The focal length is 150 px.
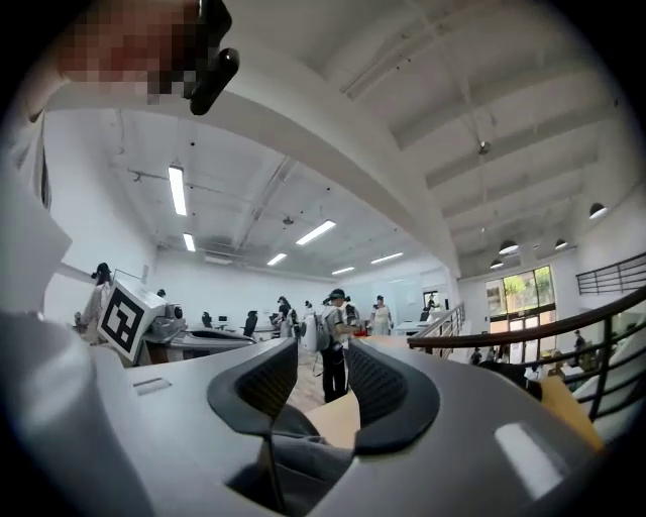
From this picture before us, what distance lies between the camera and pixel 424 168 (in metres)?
2.498

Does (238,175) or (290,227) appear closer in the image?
(238,175)

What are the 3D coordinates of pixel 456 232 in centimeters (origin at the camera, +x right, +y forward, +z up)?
(472.0, 439.1, 105.6)

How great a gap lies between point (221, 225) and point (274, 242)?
1986mm

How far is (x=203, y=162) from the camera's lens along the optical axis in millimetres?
1879

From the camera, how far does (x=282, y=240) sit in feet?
17.380

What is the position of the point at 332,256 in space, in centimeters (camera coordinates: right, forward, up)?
(38.4, 680.2, 23.9)

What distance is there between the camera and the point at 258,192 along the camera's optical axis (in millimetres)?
2735

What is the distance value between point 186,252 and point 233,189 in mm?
3596

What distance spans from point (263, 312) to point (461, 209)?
24.111 feet

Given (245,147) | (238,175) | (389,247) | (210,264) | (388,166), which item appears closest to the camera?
(388,166)

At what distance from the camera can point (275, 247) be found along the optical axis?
229.61 inches

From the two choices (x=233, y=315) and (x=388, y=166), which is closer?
(x=388, y=166)

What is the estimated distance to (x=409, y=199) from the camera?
5.067 feet

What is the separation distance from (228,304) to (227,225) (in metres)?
2.790

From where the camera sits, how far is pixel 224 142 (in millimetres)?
1673

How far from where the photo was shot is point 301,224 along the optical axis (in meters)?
4.353
